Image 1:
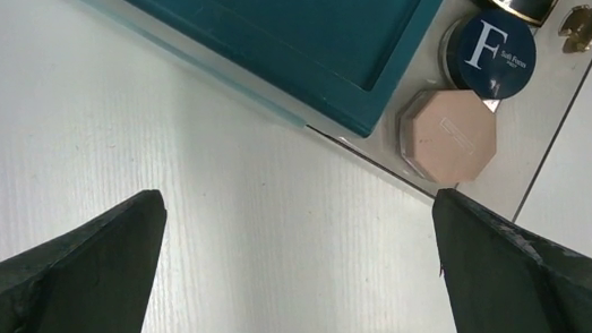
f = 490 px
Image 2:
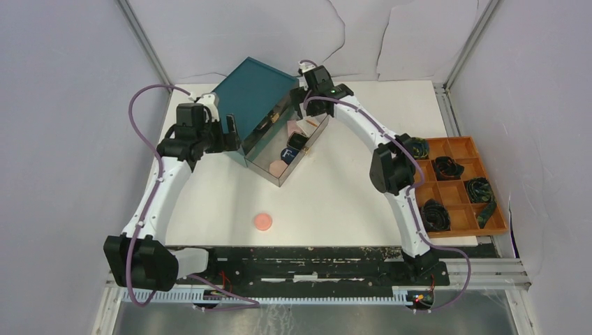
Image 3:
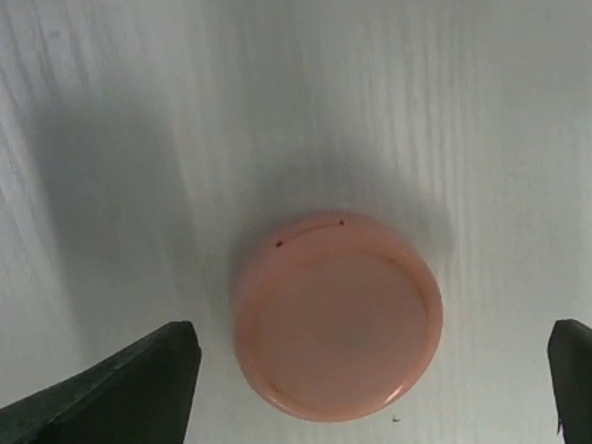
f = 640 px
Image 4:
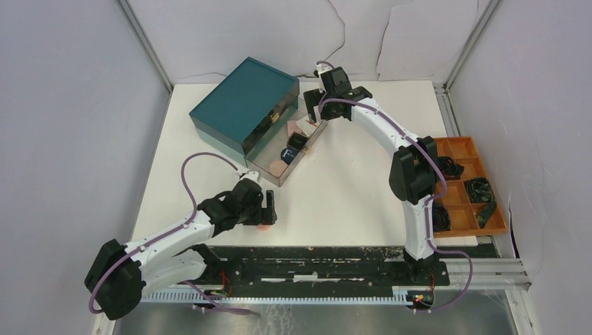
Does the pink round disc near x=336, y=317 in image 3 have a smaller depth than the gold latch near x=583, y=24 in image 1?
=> Yes.
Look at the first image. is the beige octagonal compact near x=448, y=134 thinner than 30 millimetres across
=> No.
